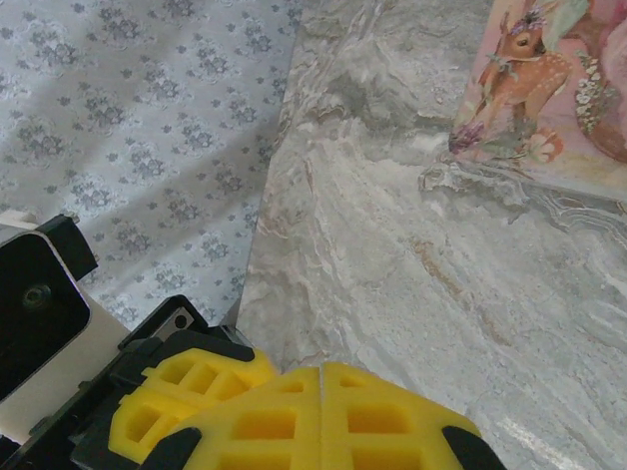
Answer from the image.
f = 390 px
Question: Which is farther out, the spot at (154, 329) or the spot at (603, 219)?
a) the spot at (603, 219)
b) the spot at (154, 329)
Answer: a

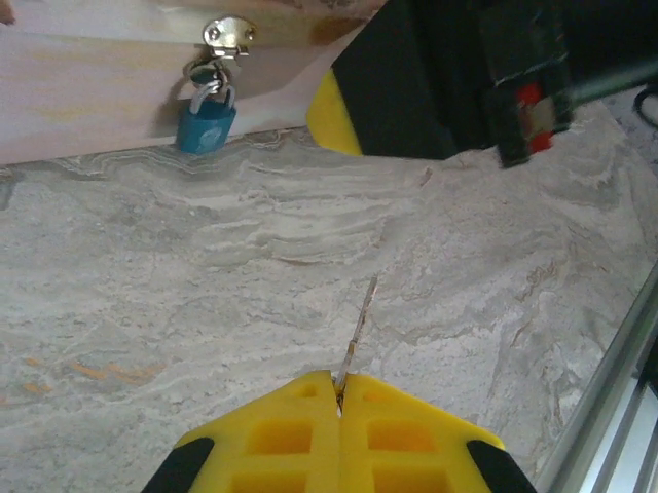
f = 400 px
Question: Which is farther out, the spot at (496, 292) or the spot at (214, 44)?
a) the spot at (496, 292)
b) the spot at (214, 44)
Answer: a

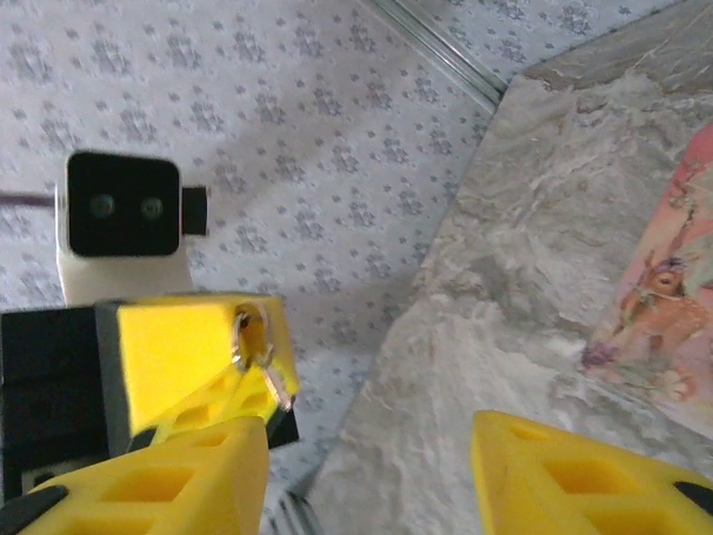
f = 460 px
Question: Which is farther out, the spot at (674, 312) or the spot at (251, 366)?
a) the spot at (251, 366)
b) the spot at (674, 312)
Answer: b

